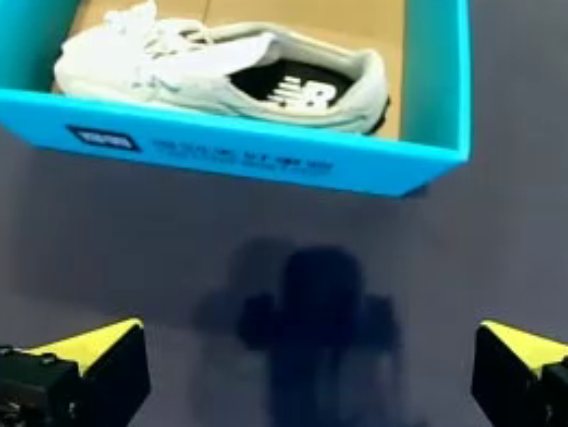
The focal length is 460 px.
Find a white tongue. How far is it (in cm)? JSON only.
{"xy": [227, 57], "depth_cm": 31.7}
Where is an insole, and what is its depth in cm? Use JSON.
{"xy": [286, 83], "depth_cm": 39.0}
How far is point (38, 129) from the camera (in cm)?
33.2
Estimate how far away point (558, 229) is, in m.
0.451
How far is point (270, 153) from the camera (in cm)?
33.2
